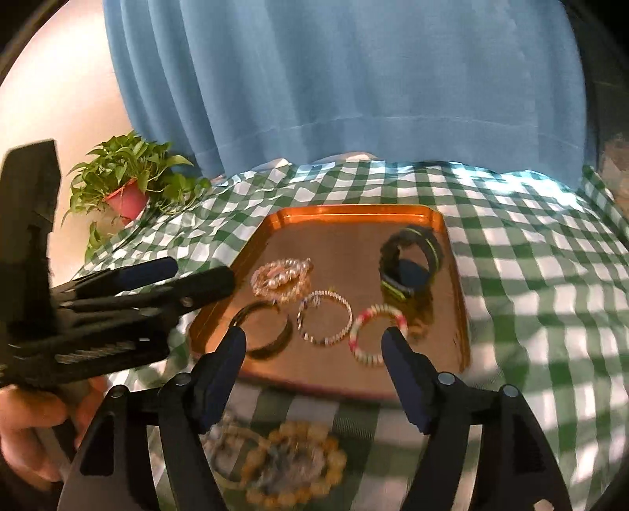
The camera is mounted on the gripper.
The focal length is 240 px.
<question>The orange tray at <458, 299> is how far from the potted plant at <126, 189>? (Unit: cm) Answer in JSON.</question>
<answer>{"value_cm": 73.6}</answer>
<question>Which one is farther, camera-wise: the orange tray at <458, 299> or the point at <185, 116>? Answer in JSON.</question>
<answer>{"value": "point at <185, 116>"}</answer>
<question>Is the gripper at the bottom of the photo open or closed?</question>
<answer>The gripper is open.</answer>
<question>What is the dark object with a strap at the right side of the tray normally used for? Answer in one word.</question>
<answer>Timekeeping</answer>
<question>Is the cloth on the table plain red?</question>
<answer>No, it has a green and white checked pattern.</answer>
